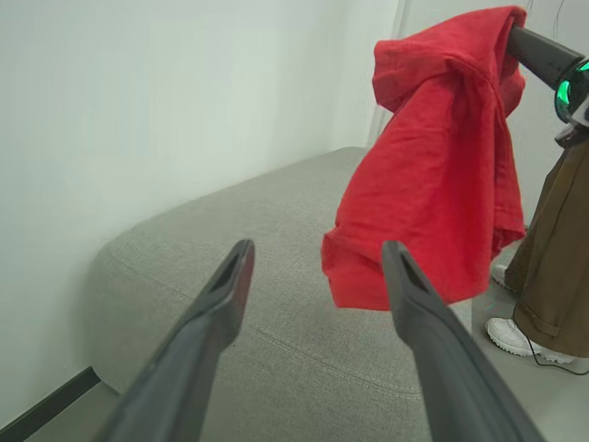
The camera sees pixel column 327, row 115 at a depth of 108 centimetres.
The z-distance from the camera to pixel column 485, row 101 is 22 centimetres.
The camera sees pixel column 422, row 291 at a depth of 10 centimetres.
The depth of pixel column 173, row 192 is 65 centimetres.
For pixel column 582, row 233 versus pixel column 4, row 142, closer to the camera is pixel column 4, row 142.
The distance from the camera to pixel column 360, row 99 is 127 centimetres.
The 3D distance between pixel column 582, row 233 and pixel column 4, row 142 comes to 106 centimetres.
